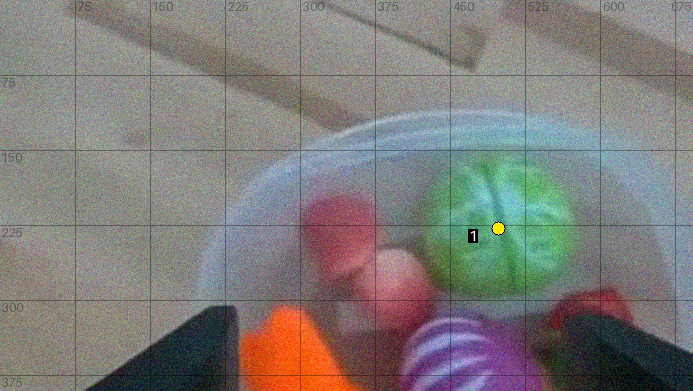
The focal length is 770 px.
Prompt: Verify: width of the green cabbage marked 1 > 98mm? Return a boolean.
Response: False

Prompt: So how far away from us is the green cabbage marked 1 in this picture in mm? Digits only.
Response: 248

